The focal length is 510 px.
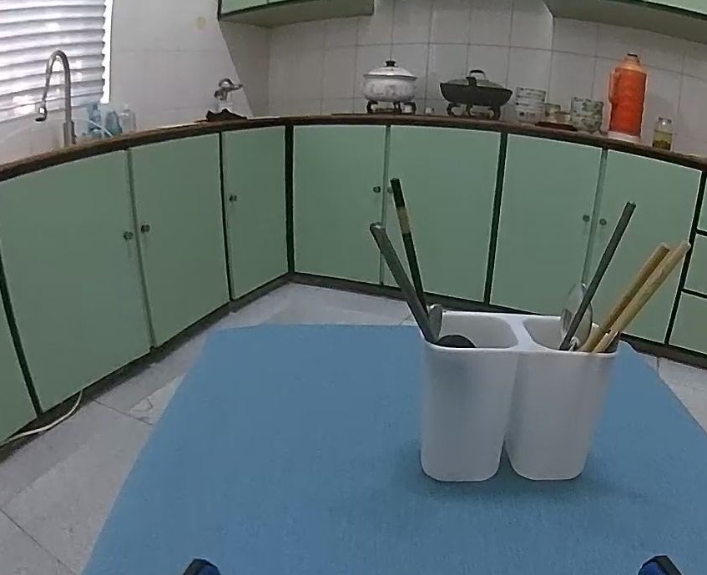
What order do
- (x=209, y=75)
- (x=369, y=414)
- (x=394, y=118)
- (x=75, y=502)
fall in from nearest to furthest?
(x=369, y=414), (x=75, y=502), (x=394, y=118), (x=209, y=75)

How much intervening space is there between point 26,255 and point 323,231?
4.309 feet

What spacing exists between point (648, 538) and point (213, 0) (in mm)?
2772

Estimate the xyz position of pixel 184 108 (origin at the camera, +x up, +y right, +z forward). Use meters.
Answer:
(0.897, -0.826, 2.299)

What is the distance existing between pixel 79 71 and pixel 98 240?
0.902 meters

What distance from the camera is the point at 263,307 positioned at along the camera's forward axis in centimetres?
215.8

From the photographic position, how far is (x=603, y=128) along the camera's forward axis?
1705 mm

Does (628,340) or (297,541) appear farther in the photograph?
(628,340)

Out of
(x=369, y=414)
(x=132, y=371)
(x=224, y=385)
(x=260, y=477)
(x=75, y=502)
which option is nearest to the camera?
(x=260, y=477)

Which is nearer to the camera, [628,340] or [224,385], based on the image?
[224,385]

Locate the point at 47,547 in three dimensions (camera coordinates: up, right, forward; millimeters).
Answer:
(-519, -721, 900)

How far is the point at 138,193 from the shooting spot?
1.543 metres

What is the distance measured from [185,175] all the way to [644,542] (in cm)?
174.5

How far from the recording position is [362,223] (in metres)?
2.179

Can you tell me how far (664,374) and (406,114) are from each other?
4.577 feet

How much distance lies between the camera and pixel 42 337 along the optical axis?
51.57 inches

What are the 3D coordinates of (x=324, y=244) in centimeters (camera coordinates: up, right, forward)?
(19.3, -13.2, 230.1)

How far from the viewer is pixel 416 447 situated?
1.404ft

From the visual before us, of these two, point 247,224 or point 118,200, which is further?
point 247,224

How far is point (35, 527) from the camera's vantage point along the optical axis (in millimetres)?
957

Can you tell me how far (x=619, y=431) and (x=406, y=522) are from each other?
0.252 m

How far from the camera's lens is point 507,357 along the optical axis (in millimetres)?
346

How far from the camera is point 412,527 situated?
0.338 meters
